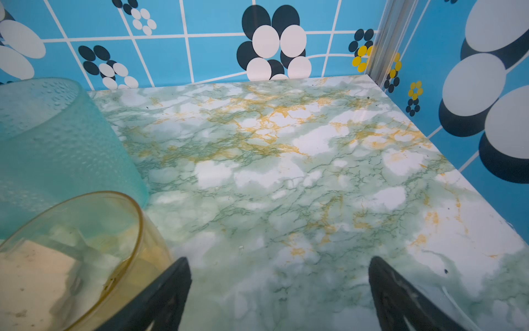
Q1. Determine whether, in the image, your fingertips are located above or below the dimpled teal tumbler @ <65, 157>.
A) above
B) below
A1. B

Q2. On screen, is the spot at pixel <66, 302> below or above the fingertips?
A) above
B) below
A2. B

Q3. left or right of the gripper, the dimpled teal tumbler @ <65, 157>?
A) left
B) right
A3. A

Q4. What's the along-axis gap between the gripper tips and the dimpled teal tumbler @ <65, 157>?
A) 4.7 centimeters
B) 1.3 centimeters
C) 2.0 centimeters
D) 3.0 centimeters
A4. A

